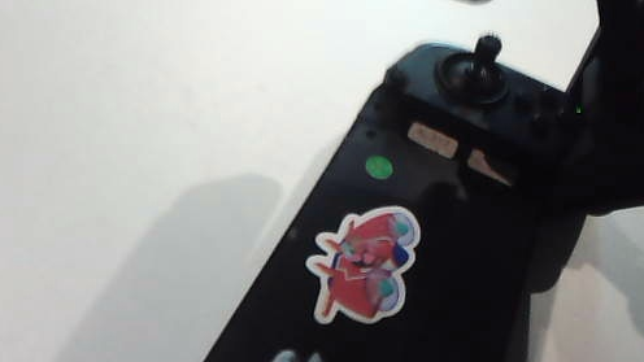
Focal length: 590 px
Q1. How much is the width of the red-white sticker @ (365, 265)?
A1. Close to 3.5 cm.

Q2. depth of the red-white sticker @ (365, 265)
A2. Its depth is about 19.0 cm.

